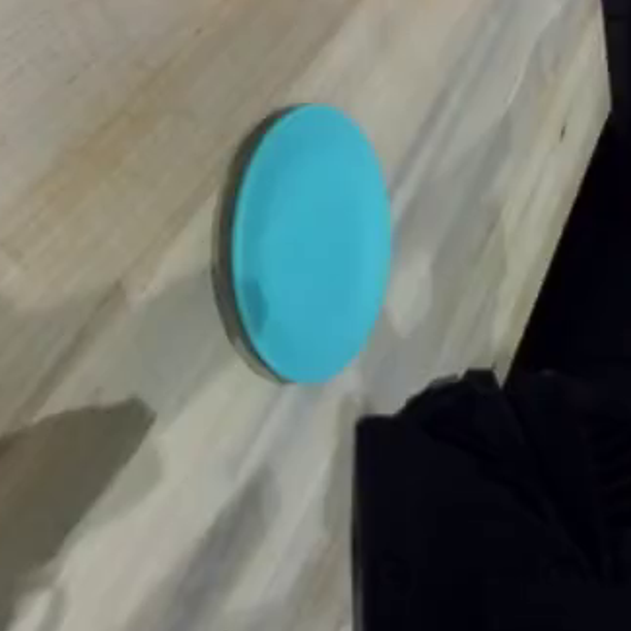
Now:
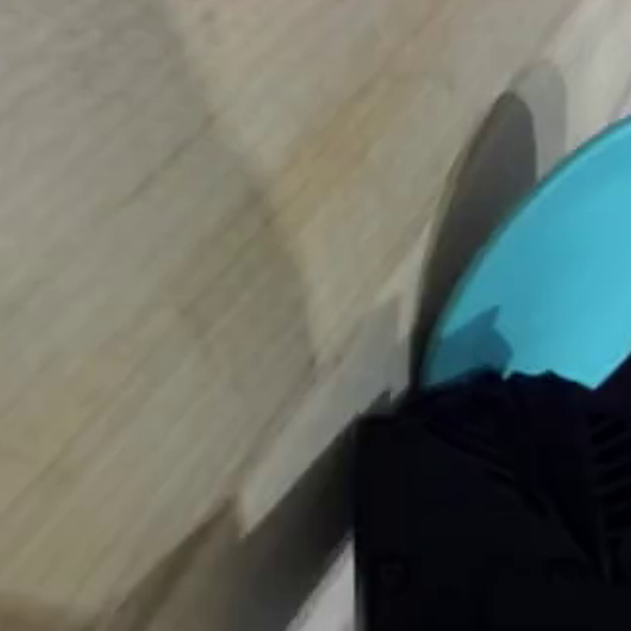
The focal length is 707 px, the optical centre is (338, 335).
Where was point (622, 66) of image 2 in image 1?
[423, 83]
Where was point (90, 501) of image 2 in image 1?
out of view
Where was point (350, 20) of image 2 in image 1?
[81, 90]
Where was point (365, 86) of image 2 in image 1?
[108, 123]
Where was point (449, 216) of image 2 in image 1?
[223, 196]
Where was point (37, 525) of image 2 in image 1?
out of view
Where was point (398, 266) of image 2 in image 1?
[185, 229]
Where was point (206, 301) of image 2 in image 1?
[17, 240]
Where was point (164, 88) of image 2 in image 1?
out of view
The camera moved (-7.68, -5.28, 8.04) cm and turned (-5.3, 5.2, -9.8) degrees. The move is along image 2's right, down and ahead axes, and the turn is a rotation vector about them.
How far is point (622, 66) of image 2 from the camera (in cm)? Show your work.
In image 1: (423, 83)
Lens distortion: small
Corrected for the turn = (423, 83) rotated by (5.3, -5.2, 9.8) degrees = (409, 23)
Parallax in x = 409 - 622 = -213 px
Pixels from centre = 409 - 338 = 71 px
Depth = (focal length * move right - pixels from centre * move ahead) / parallax = (707 * (-7.68) - 71 * 8.04) / (-213) = (-5429.76 - 570.84) / (-213) = -6000.6 / (-213) = 28.2 cm
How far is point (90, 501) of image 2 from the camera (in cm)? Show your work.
In image 1: out of view, so can't triangulate
Depth by eye ~ 8.7 cm
